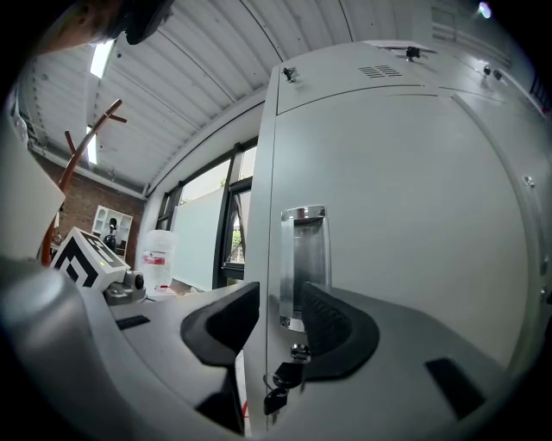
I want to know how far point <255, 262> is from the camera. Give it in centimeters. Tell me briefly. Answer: The depth is 12.4 cm.
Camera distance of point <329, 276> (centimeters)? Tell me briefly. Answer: About 10.3 cm.
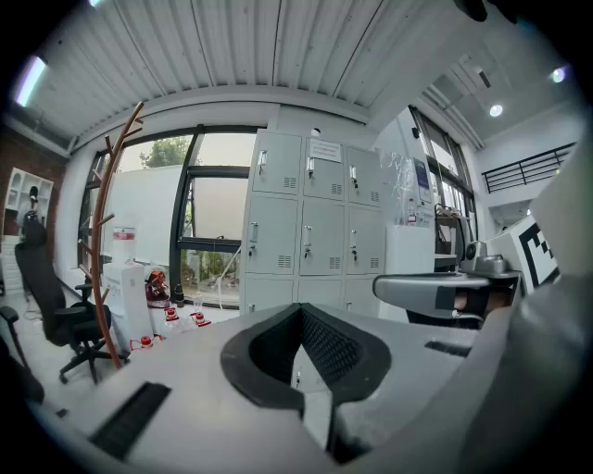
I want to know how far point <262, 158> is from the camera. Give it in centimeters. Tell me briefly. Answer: The depth is 75.5 cm.
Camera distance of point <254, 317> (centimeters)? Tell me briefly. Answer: About 8.4 cm.
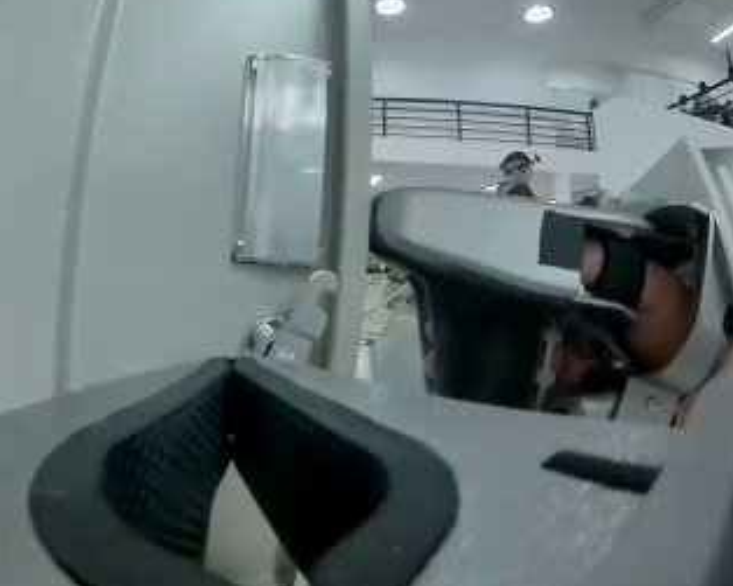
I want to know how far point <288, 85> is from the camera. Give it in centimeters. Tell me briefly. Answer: The depth is 12.7 cm.
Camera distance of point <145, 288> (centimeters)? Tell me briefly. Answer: About 12.3 cm.
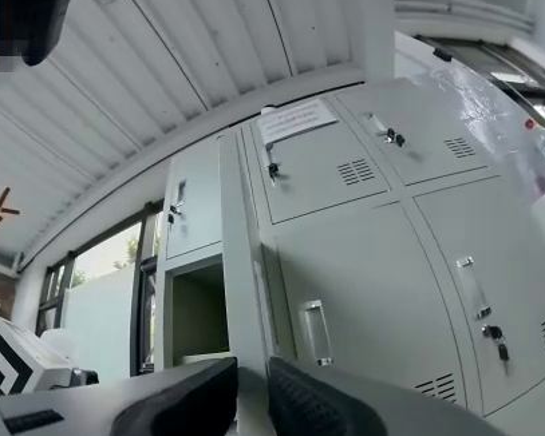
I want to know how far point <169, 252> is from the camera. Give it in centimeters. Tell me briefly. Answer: The depth is 47.7 cm.
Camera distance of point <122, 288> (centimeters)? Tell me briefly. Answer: About 144.5 cm.
